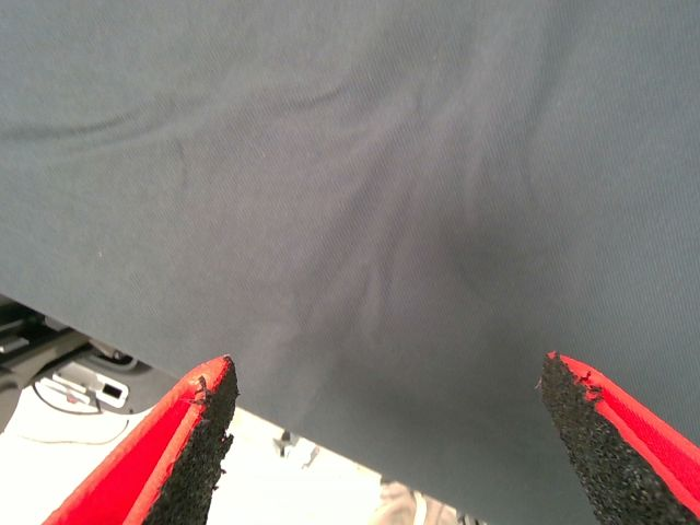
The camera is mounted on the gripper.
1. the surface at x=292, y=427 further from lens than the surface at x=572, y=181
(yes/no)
yes
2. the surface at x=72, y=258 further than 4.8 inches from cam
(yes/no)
yes
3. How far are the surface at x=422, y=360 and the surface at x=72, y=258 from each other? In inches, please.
5.8 inches
